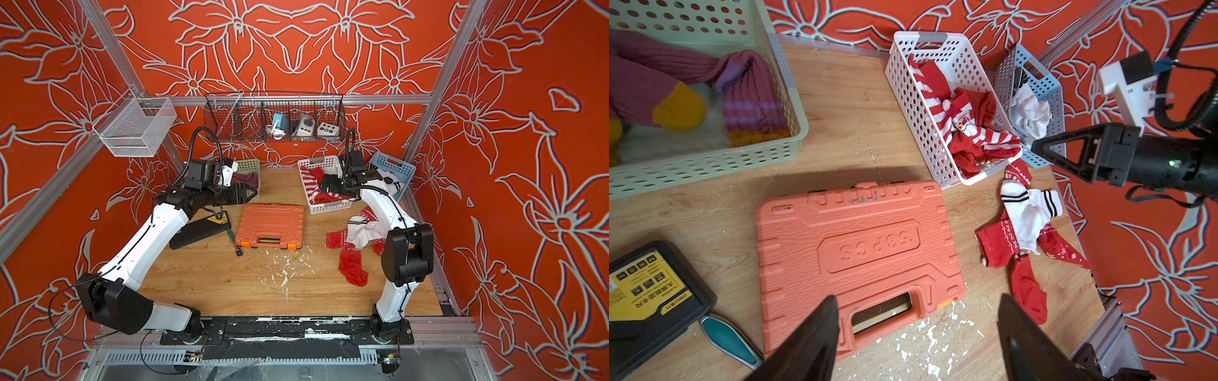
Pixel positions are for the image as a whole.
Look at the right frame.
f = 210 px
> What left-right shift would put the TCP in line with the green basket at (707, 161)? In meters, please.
left 0.228 m
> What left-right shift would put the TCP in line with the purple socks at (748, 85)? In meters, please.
left 0.225 m
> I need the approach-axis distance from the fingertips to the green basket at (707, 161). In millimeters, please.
155 mm
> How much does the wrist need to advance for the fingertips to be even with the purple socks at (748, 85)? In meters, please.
0.246 m
